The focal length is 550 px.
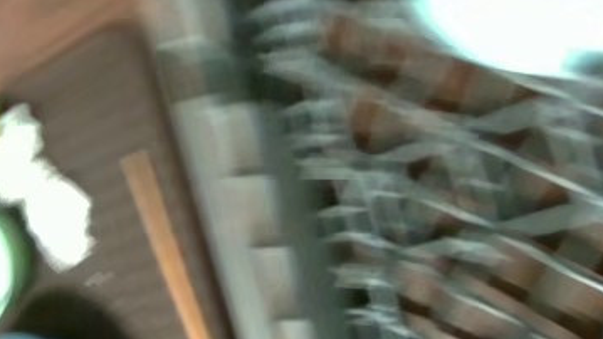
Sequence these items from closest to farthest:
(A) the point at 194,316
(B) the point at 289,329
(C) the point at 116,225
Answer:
(B) the point at 289,329 → (A) the point at 194,316 → (C) the point at 116,225

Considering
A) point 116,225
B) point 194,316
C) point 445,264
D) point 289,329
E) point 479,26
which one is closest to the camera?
point 479,26

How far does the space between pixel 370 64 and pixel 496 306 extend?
15.4 centimetres

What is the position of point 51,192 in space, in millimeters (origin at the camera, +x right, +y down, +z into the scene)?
(-209, 19, 439)

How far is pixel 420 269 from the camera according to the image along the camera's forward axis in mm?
316

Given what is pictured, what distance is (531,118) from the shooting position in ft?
0.947

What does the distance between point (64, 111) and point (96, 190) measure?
7.3 cm

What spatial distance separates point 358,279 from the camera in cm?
32.9

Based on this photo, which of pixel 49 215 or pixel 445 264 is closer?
pixel 445 264

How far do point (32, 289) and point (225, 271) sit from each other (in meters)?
0.205

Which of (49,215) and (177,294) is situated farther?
(49,215)

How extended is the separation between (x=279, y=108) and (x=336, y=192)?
63 mm

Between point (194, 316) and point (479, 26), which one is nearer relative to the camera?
point (479, 26)

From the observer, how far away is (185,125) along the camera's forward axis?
15.40 inches

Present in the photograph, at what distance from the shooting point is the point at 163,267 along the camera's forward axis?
0.398m

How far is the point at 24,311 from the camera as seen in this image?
46.4 centimetres

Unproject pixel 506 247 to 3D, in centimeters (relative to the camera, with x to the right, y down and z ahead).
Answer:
(10.9, 4.2, 29.8)

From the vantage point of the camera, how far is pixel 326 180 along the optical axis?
0.335 metres

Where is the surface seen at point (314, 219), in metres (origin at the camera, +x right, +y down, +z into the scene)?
(0.007, 0.030, 0.332)

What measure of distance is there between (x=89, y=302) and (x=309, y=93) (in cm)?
25.4

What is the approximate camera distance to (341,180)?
1.085ft

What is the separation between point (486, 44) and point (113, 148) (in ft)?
0.941

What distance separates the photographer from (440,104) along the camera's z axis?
311 millimetres
